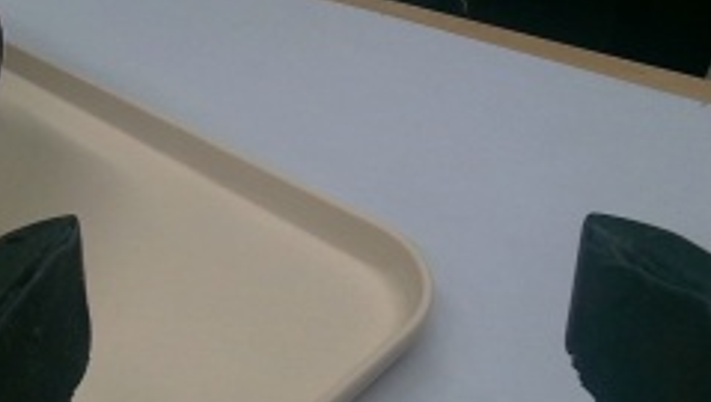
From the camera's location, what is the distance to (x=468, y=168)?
0.906 feet

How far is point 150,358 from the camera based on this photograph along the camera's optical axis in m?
0.17

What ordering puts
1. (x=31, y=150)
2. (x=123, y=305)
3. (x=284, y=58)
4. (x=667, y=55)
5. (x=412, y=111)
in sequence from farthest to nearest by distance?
1. (x=667, y=55)
2. (x=284, y=58)
3. (x=412, y=111)
4. (x=31, y=150)
5. (x=123, y=305)

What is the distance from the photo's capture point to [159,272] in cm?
19.7

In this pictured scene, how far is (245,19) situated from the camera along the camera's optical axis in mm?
420

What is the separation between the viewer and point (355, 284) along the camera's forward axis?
0.20 meters

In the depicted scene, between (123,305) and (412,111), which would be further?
(412,111)

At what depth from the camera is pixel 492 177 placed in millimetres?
272

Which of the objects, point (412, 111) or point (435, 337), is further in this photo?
point (412, 111)

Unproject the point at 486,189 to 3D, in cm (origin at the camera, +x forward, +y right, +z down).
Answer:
(26.4, 5.0, -0.5)

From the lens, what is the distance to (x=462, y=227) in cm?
23.9

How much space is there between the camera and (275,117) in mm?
300

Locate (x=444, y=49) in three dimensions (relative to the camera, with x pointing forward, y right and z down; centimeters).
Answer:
(40.0, 5.2, -9.1)

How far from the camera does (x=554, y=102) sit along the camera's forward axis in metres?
0.34

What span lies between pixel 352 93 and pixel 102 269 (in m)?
0.17

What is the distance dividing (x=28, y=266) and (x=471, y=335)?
5.67 inches

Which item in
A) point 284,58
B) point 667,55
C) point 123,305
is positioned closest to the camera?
point 123,305

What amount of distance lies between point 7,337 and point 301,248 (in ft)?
0.50

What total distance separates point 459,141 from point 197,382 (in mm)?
175

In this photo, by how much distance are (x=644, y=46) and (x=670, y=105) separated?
1.15 metres

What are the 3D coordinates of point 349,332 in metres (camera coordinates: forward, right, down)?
(0.184, -0.002, 0.037)

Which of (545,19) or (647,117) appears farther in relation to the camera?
(545,19)

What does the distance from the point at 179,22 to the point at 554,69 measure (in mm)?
228
